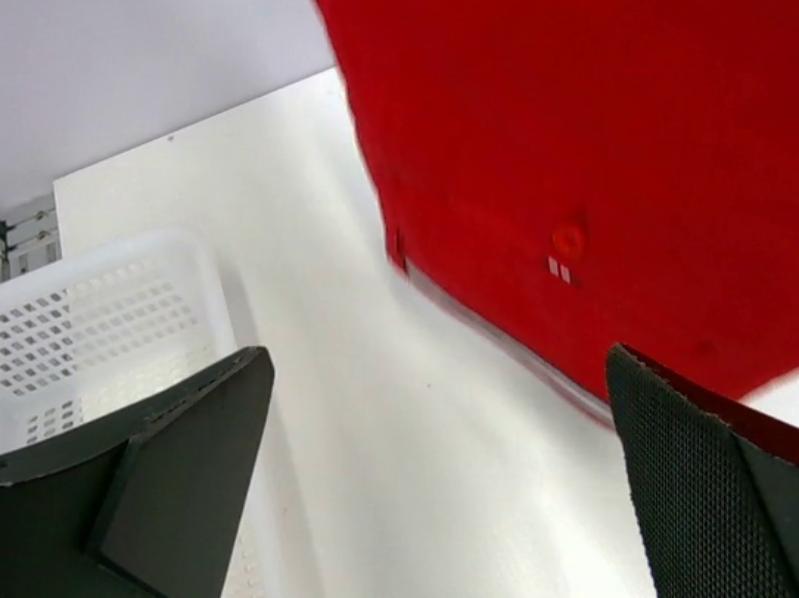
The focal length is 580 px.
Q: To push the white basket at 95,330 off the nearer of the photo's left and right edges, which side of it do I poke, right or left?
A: right
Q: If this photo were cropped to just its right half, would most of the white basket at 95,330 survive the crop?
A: no
